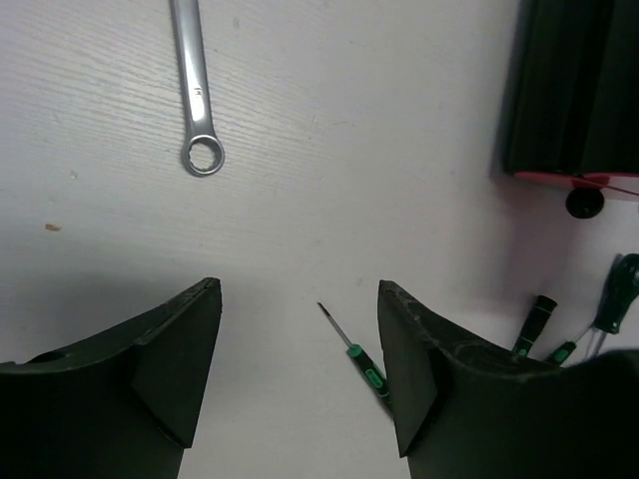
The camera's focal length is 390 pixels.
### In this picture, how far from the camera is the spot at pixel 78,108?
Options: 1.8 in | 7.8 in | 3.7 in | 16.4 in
7.8 in

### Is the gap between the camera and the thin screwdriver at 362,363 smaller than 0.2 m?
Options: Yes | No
No

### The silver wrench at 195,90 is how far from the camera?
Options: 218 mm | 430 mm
218 mm

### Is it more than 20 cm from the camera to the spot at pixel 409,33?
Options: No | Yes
Yes

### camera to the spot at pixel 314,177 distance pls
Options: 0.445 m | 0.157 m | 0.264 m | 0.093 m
0.264 m

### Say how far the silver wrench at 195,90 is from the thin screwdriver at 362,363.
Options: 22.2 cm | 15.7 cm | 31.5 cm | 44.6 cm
22.2 cm

